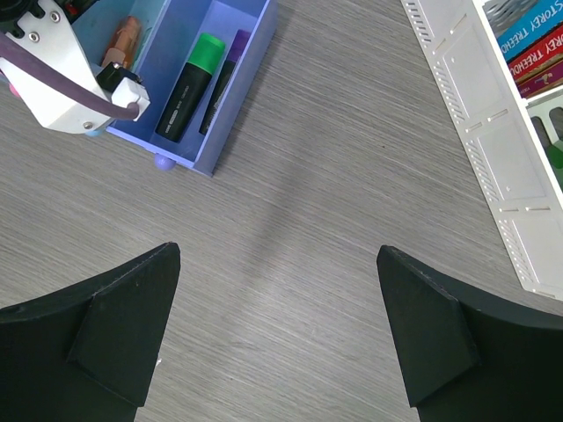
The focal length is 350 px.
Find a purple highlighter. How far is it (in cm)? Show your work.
Location: (241, 32)
Opposite edges: (201, 132), (245, 31)
Size in the image = √((245 − 201)² + (132 − 31)²) = 110 px
True size ≈ 10.4 cm
Distance = focal length × true size ÷ size in the image = 350 × 10.4 ÷ 110 = 33.1 cm
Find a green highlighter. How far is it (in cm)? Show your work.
Location: (206, 56)
Opposite edges: (165, 137), (215, 37)
Size in the image = √((215 − 165)² + (137 − 37)²) = 112 px
True size ≈ 10.5 cm
Distance = focal length × true size ÷ size in the image = 350 × 10.5 ÷ 112 = 32.8 cm
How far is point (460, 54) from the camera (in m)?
0.28
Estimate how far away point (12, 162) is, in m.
0.34
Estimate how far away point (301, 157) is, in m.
0.34
